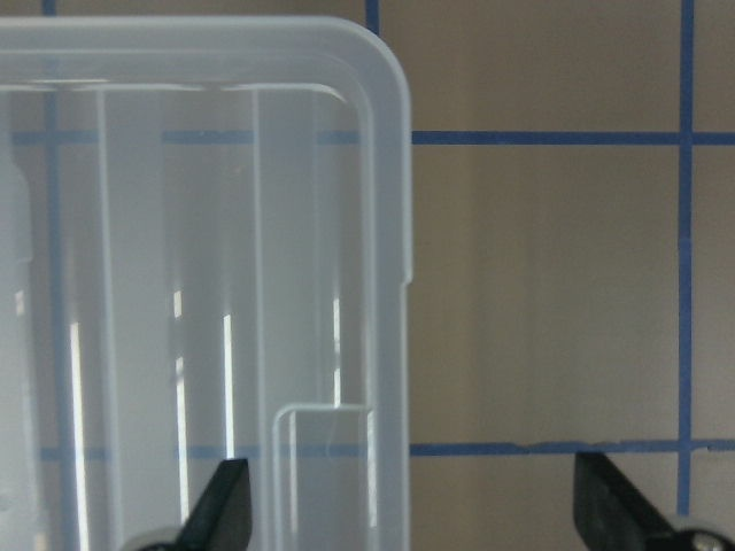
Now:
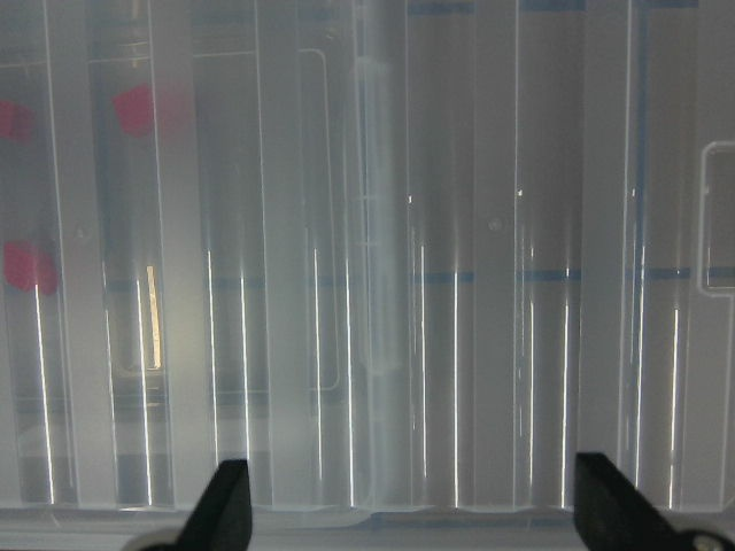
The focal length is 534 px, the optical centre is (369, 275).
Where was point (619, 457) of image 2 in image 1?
out of view
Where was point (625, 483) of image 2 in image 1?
on the gripper
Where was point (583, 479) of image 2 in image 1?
on the gripper
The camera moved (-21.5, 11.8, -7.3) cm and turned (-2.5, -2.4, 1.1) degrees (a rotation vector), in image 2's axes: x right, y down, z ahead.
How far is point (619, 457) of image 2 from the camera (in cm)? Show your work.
Match in image 1: out of view, so can't triangulate
Estimated depth ≈ 31.4 cm
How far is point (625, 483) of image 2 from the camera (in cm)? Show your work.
Match in image 1: it moves with the camera, so can't triangulate
Estimated depth ≈ 12.5 cm
